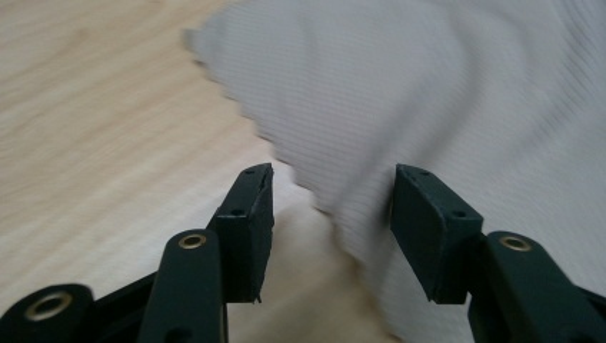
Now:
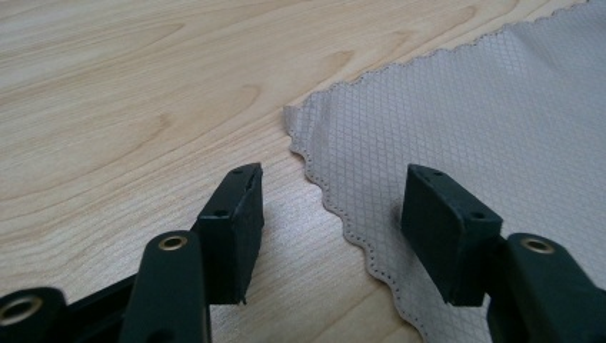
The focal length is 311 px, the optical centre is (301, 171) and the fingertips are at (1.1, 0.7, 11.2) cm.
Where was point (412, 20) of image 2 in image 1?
out of view
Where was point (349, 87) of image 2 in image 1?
[240, 6]
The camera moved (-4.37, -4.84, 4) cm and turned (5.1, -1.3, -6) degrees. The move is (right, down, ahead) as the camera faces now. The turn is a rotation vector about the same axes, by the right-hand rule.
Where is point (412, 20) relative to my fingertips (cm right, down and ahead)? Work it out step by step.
Match in image 1: out of view, so can't triangulate
Depth by eye ≈ 16.9 cm
Right of the camera = (x − centre x) × depth ÷ focal length = (412 − 301) × 16.9 ÷ 311 = 6.0 cm
Down from the camera = (y − centre y) × depth ÷ focal length = (20 − 171) × 16.9 ÷ 311 = -8.2 cm
Offset = (right, down, depth) − fingertips = (6.0, -8.2, 16.9) − (1.1, 0.7, 11.2) = (4.9, -8.9, 5.7) cm
Is that point where the fingertips would close? no
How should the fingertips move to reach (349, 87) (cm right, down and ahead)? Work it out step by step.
Match in image 1: (240, 6)
Lens distortion: small
With the camera's turn undone = (240, 6) rotated by (-5.1, 1.3, 6) degrees = (265, 36)
Shift in x = 265 − 349 = -84 px
Pixels from centre = 265 − 301 = -36 px
Depth = (focal length × move right − pixels from centre × move ahead) ÷ shift = (311 × (-4.37) − (-36) × 4) ÷ (-84) = (-1359.07 − (-144)) ÷ (-84) = -1215.07 ÷ (-84) = 14.5 cm
Right of the camera = (x − centre x) × depth ÷ focal length = (349 − 301) × 14.5 ÷ 311 = 2.2 cm
Down from the camera = (y − centre y) × depth ÷ focal length = (87 − 171) × 14.5 ÷ 311 = -3.9 cm
Offset = (right, down, depth) − fingertips = (2.2, -3.9, 14.5) − (1.1, 0.7, 11.2) = (1.1, -4.6, 3.3) cm
Is that point where the fingertips would close? no
